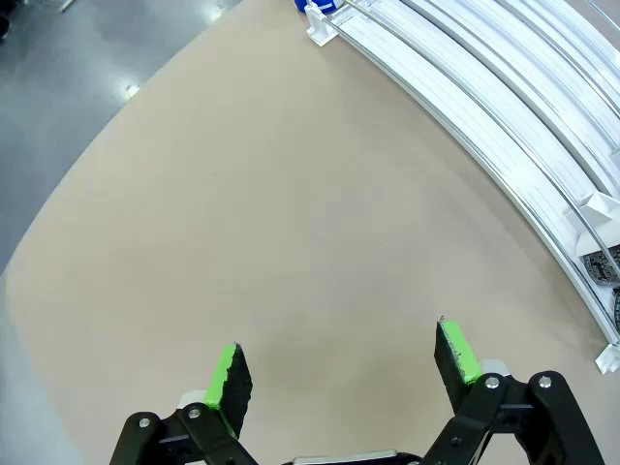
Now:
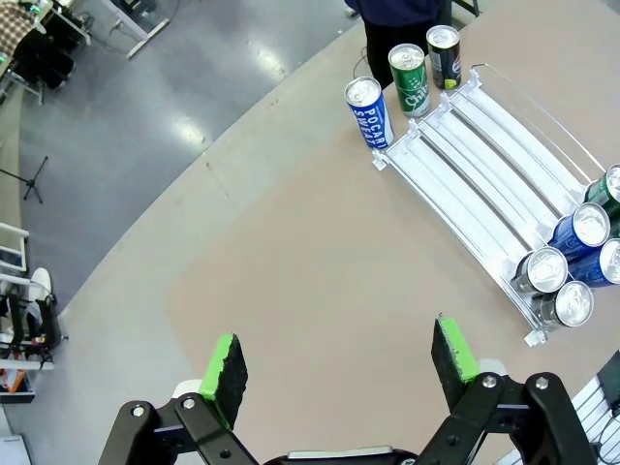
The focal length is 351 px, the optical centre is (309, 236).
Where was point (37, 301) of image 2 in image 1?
out of view
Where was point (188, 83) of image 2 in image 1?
[118, 29]
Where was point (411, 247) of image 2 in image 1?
[385, 182]
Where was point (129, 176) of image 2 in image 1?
[52, 136]
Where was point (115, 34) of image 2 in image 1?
out of view
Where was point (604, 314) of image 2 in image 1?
out of view
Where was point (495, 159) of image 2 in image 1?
[529, 37]
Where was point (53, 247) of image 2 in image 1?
out of view
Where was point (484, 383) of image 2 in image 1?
on the gripper
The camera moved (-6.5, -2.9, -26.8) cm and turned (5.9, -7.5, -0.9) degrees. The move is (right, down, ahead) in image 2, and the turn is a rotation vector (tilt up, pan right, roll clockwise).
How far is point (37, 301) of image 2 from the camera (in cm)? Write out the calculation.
Same point in image 1: out of view, so can't triangulate
Depth ≈ 190.6 cm
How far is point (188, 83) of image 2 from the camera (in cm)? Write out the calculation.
Same point in image 1: (118, 29)
Lens distortion: too large to triangulate
Depth ≈ 210.3 cm
